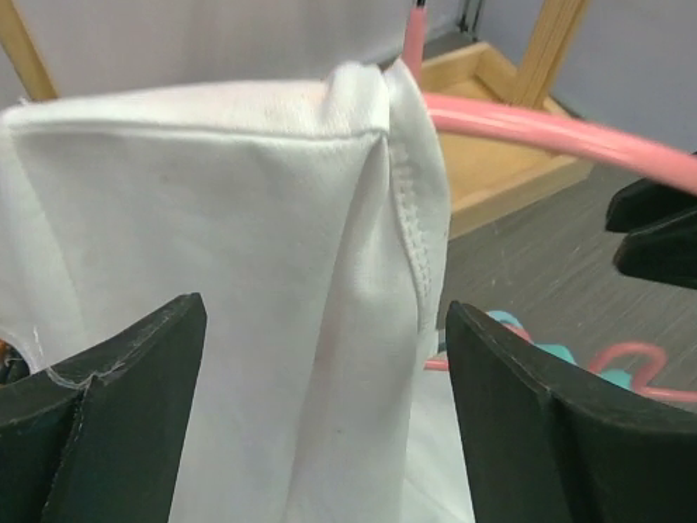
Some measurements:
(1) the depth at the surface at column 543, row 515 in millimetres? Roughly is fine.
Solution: 85 millimeters
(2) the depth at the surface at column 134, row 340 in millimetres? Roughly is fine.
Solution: 107 millimeters
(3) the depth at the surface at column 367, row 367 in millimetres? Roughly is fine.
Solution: 160 millimeters
